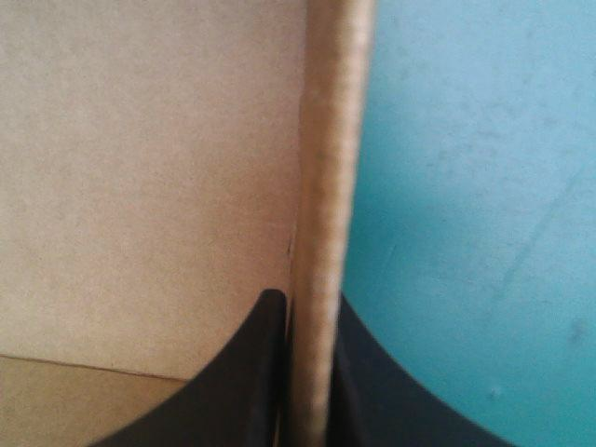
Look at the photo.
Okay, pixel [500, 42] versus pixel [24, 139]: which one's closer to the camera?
Pixel [500, 42]

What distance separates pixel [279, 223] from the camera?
16 cm

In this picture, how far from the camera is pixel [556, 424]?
17 cm

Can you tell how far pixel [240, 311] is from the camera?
17 cm

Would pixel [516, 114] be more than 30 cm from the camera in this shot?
No

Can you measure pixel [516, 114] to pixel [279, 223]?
8 cm

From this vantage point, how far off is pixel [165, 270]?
17 cm

